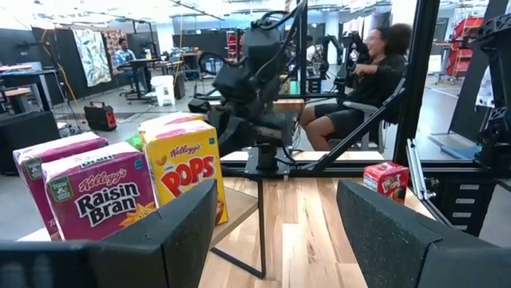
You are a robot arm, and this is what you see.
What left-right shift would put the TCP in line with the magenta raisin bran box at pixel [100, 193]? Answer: Should be 13.9 centimetres left.
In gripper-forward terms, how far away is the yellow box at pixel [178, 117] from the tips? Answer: About 22.7 centimetres, forward only.
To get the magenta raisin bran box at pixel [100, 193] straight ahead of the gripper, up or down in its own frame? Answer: For pointing at the magenta raisin bran box at pixel [100, 193], the required vertical shift in gripper coordinates is down.
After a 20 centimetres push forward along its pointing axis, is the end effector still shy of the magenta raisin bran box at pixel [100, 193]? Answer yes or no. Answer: no
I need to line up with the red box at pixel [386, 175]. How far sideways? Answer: Roughly 22.7 centimetres right for the red box at pixel [386, 175].
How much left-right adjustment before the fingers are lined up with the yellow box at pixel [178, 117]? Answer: 11.2 centimetres left, more or less.
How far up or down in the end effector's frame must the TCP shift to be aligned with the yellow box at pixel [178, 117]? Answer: For the arm to point straight at the yellow box at pixel [178, 117], its up/down shift in the end effector's frame is 2.3 centimetres down.
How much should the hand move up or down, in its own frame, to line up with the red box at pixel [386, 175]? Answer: The TCP, moving up or down in the gripper's own frame to center on the red box at pixel [386, 175], needs to go 15.8 centimetres down.
